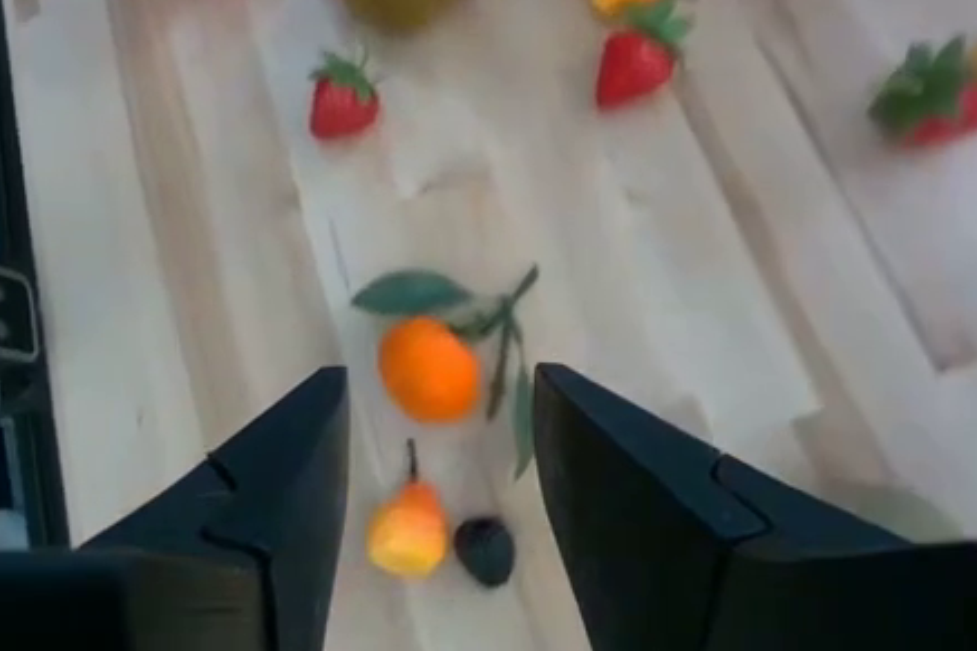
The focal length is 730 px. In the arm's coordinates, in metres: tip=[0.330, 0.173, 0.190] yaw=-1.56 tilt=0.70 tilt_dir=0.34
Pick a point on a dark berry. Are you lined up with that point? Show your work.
Dark berry: pixel (481, 551)
Going straight down, the gripper lands at: (543, 466)
Error right in the image ≈ -0.022 m
Error up in the image ≈ -0.031 m
Image right, in the arm's axes = (cos(yaw), sin(yaw)) = (cos(-1.56), sin(-1.56)) = (0.011, -1.000)
Image up, in the arm's axes = (-sin(yaw), cos(yaw)) = (1.000, 0.011)
Move = error right × image right + error up × image up = -0.022 × (0.011, -1.000) + (-0.031) × (1.000, 0.011) = (-0.031, 0.022) m
New position = tip + move = (0.330, 0.173) + (-0.031, 0.022) = (0.299, 0.195) m
Distance to move = √((-0.031)² + 0.022²) = 0.038 m
Lined up (within 0.02 m)? 0.038 ≥ 0.02, so no
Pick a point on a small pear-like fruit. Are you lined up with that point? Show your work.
Small pear-like fruit: pixel (412, 533)
Going straight down, the gripper lands at: (543, 466)
Error right in the image ≈ -0.047 m
Error up in the image ≈ -0.024 m
Image right, in the arm's axes = (cos(yaw), sin(yaw)) = (cos(-1.56), sin(-1.56)) = (0.011, -1.000)
Image up, in the arm's axes = (-sin(yaw), cos(yaw)) = (1.000, 0.011)
Move = error right × image right + error up × image up = -0.047 × (0.011, -1.000) + (-0.024) × (1.000, 0.011) = (-0.025, 0.047) m
New position = tip + move = (0.330, 0.173) + (-0.025, 0.047) = (0.305, 0.220) m
Distance to move = √((-0.025)² + 0.047²) = 0.053 m
Lined up (within 0.02 m)? 0.053 ≥ 0.02, so no
